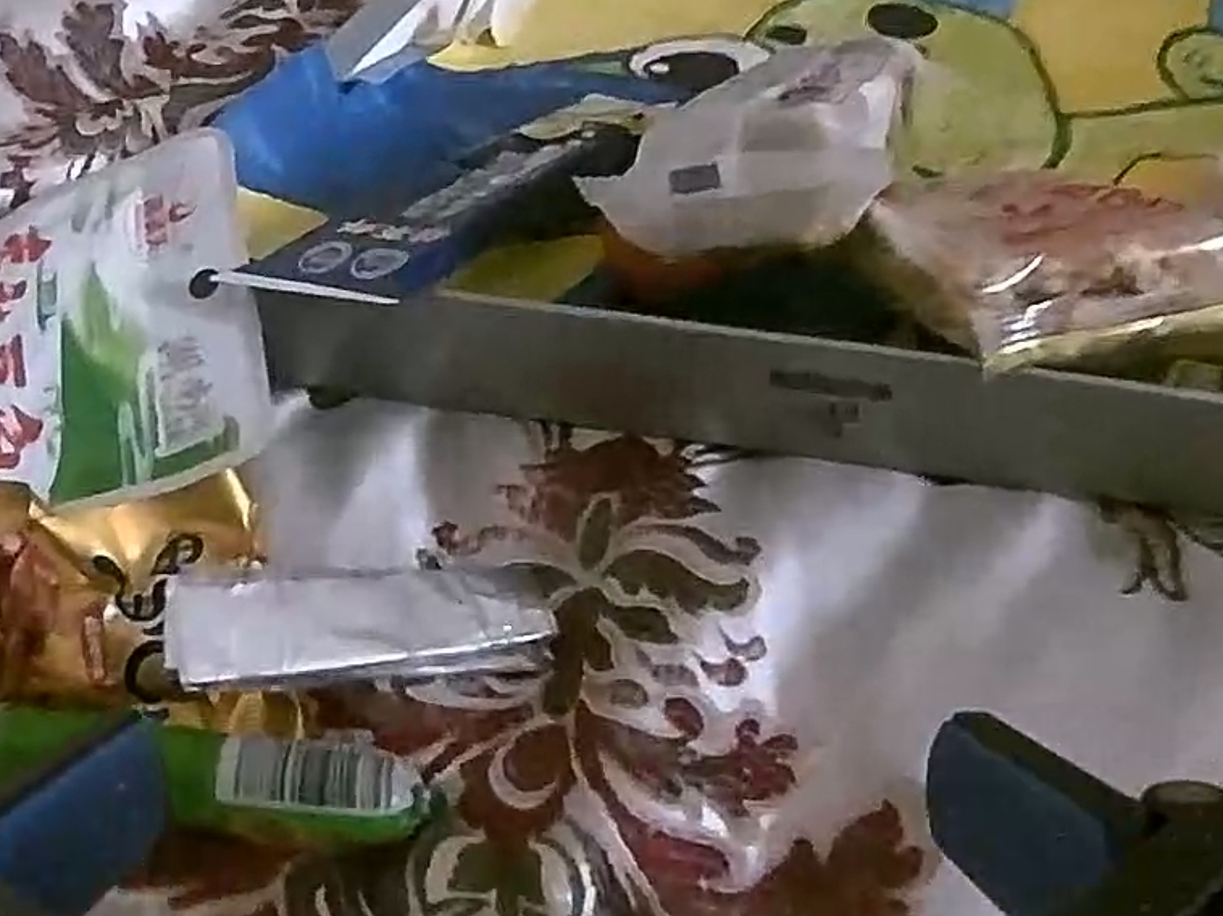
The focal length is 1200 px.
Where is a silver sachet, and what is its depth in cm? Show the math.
Position in the image: (355, 626)
Edge pixels: (163, 630), (555, 614)
Apparent size = √((555 - 163)² + (630 - 614)²) = 392 px
Real size ≈ 7.3 cm
Depth = focal length · real size / apparent size = 1200 · 7.3 / 392 = 22.3 cm
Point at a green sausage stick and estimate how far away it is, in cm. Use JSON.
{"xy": [275, 771], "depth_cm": 19.2}
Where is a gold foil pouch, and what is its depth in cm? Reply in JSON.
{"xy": [0, 586], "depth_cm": 22.2}
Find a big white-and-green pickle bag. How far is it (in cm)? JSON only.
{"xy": [0, 344], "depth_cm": 24.7}
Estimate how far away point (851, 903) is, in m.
0.177
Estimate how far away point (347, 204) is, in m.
0.329
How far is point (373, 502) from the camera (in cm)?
24.7
